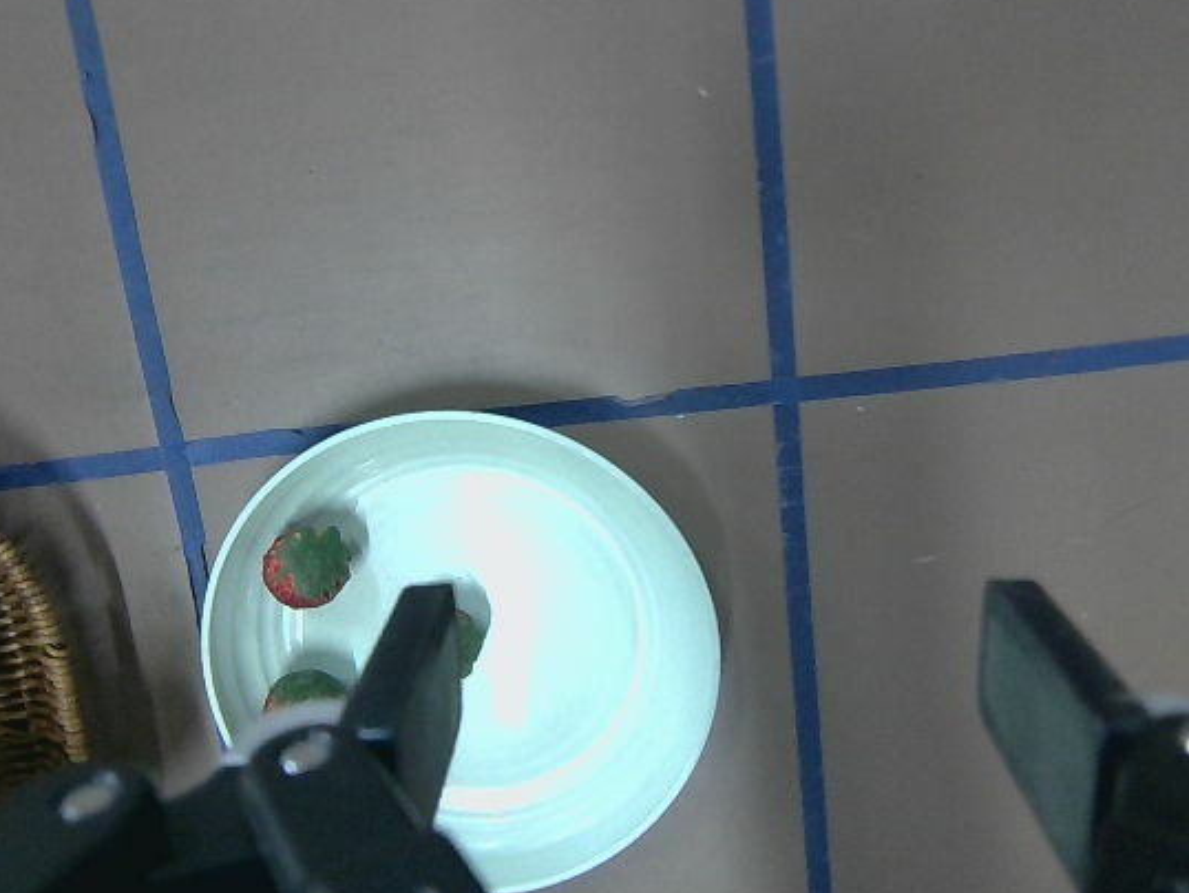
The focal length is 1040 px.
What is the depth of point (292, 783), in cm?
9.8
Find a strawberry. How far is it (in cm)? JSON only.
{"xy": [306, 562], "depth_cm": 37.5}
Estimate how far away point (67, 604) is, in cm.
41.4
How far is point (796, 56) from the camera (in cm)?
36.3
